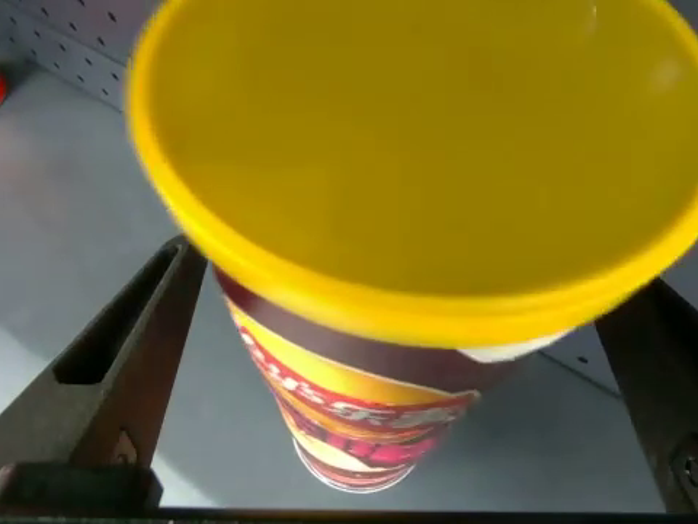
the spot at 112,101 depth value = 12.9 inches
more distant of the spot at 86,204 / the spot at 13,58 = the spot at 13,58
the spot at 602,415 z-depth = 9.6 inches
